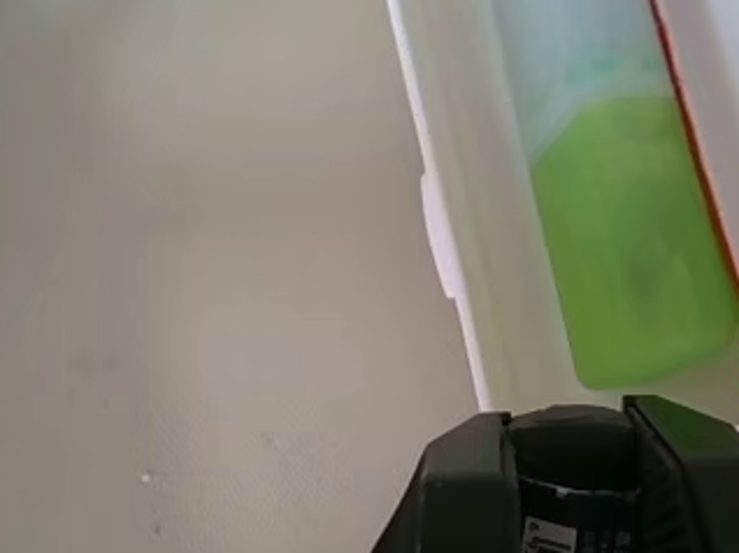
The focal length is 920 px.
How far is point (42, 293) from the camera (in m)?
0.170
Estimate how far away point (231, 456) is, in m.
0.157
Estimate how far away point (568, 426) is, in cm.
9.5
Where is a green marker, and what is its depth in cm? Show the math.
Pixel: (596, 196)
Endpoints: (515, 100), (666, 63)
Apparent span = sqrt((666 - 515)^2 + (100 - 63)^2) = 155 px
Real span: about 2.5 cm
Distance from the camera = focal length * real span / apparent span = 920 * 2.5 / 155 = 14.8 cm
